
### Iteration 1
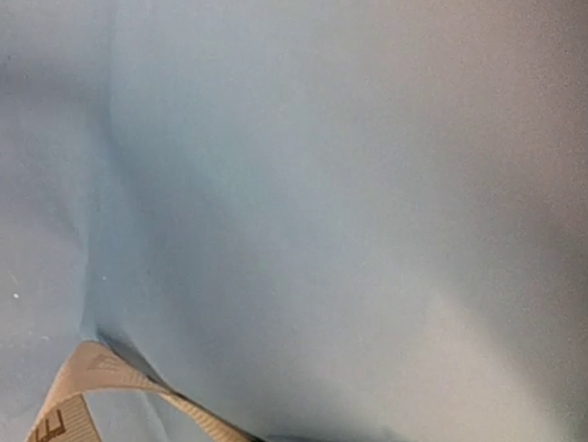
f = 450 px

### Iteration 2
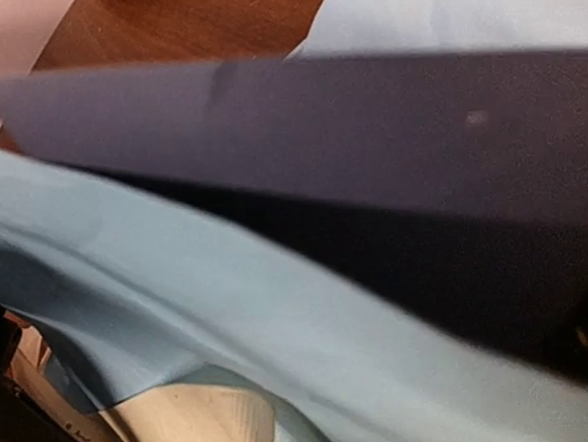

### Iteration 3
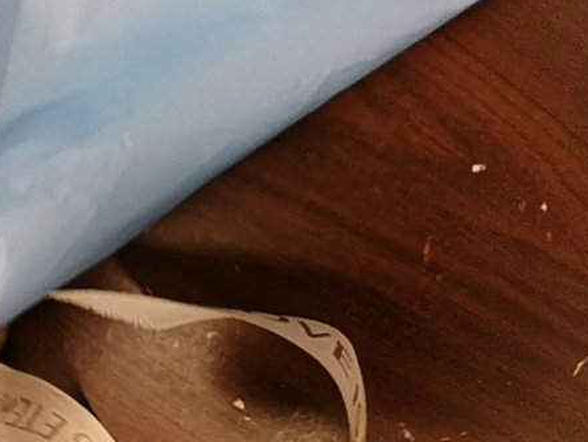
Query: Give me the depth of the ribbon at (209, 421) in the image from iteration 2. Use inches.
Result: 5.2
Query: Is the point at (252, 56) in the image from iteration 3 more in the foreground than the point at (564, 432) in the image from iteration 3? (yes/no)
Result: Yes.
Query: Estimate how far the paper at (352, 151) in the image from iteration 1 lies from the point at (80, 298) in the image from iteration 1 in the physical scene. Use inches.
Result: 3.6
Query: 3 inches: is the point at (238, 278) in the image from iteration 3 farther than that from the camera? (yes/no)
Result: Yes.
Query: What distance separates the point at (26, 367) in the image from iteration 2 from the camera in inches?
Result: 6.6
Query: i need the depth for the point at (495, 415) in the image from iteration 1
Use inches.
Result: 3.0
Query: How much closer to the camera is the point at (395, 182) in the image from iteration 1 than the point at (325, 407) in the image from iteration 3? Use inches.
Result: 1.1
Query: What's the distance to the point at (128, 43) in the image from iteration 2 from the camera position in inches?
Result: 11.5
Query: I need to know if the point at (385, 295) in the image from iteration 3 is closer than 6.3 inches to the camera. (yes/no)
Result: Yes.
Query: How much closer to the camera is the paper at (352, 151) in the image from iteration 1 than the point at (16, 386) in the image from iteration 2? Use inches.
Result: 1.4
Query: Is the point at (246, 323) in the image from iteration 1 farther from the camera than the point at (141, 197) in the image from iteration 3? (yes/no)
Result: Yes.
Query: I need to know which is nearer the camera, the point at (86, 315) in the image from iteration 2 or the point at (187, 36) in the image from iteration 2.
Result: point at (86, 315) in the image from iteration 2
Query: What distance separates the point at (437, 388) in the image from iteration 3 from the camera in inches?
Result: 4.5
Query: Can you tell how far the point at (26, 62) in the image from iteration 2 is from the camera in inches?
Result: 16.5
